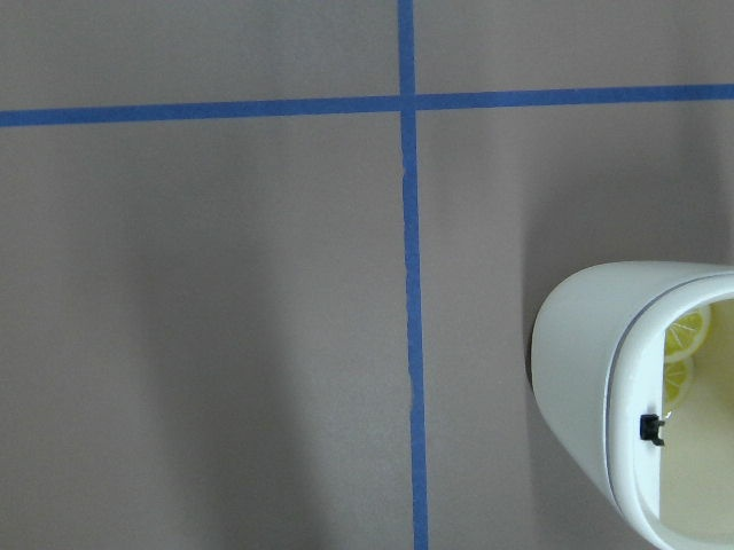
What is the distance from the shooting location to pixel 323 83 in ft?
1.116

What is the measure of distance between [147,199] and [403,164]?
0.550ft

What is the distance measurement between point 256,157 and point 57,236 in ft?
0.456

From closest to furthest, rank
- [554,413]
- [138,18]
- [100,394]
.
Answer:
[554,413]
[138,18]
[100,394]

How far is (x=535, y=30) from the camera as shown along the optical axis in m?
0.341

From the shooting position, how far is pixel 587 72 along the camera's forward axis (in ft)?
1.131

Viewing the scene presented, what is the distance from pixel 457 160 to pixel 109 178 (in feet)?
0.739

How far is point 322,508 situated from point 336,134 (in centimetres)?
25.4

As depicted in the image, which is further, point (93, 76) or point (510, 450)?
point (510, 450)

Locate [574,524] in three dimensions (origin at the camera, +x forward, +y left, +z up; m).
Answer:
(0.373, -0.145, -0.177)

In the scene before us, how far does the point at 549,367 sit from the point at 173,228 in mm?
251

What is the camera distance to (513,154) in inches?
13.71

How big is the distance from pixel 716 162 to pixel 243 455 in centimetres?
37.4

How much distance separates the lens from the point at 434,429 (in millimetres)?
364

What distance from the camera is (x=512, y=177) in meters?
0.350

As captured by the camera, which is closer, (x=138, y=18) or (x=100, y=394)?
(x=138, y=18)

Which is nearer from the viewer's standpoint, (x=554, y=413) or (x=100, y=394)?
(x=554, y=413)

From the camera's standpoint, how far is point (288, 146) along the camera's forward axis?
0.343m

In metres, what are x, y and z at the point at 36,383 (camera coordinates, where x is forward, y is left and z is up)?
(0.353, 0.222, -0.074)

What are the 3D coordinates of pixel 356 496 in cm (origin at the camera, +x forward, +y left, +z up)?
(36.7, 0.9, -15.5)

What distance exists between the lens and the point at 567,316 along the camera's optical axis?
305 mm

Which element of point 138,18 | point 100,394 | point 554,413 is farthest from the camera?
point 100,394

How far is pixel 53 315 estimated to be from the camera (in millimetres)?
349
